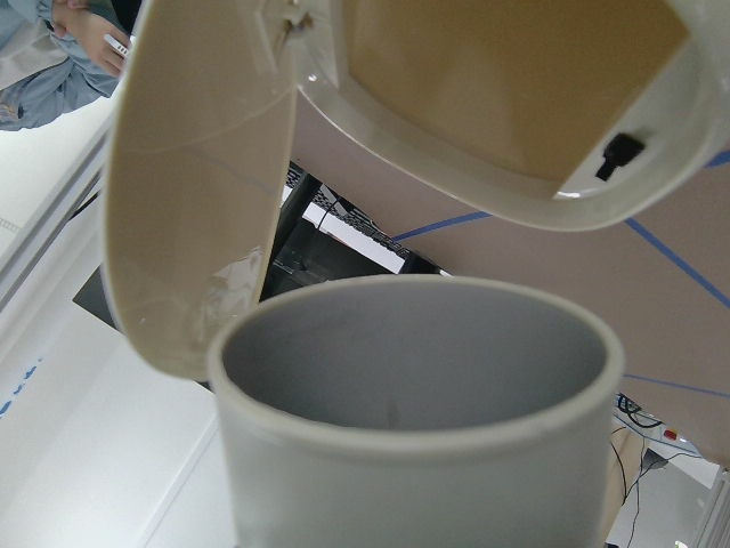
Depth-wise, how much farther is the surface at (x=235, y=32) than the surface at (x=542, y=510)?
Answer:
0.048 m
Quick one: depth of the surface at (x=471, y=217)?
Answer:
0.586 m
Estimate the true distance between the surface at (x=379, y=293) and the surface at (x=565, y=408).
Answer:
0.067 m
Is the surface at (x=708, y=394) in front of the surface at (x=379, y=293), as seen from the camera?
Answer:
No
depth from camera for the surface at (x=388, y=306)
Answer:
0.151 m
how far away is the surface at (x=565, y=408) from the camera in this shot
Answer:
0.095 m
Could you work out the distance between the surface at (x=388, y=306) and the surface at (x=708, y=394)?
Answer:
0.702 m
